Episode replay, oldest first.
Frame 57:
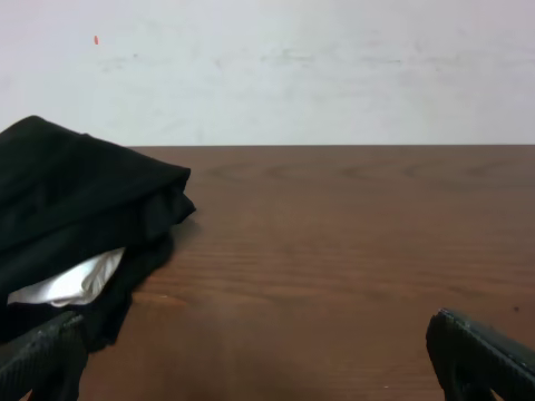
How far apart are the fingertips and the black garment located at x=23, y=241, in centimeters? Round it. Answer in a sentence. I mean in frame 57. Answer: The distance from the fingertips to the black garment located at x=23, y=241 is 21 cm.
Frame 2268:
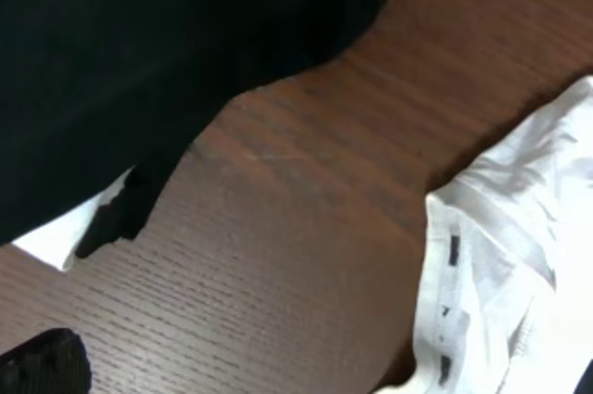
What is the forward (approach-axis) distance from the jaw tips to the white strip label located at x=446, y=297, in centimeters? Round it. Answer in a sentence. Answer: The axial distance from the jaws to the white strip label located at x=446, y=297 is 15 cm.
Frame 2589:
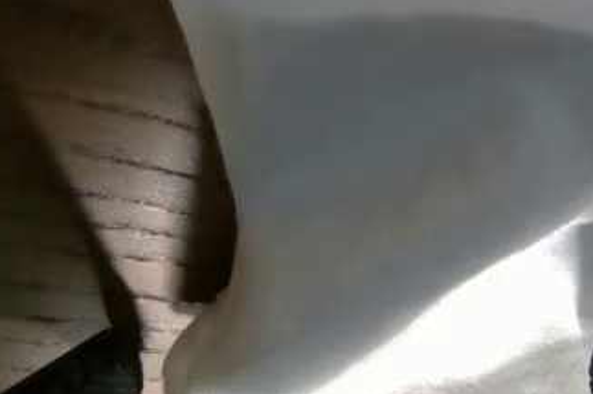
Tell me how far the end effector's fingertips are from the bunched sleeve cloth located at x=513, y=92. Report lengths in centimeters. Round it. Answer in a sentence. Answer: The bunched sleeve cloth located at x=513, y=92 sits 5 cm from the gripper's fingertips.
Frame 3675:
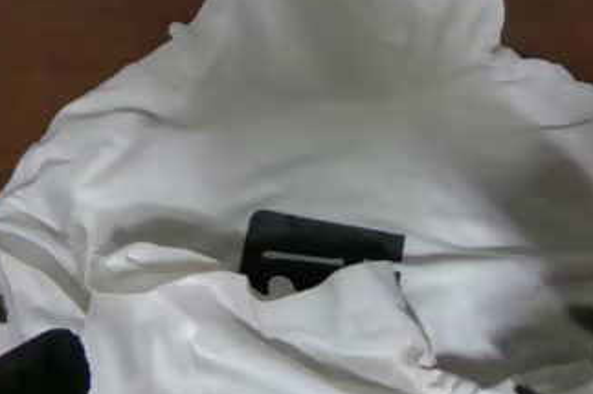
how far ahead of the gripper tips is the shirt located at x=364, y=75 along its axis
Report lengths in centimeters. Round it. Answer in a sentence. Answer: In the pointing direction, the distance still to close between the jaws and the shirt located at x=364, y=75 is 27 cm.
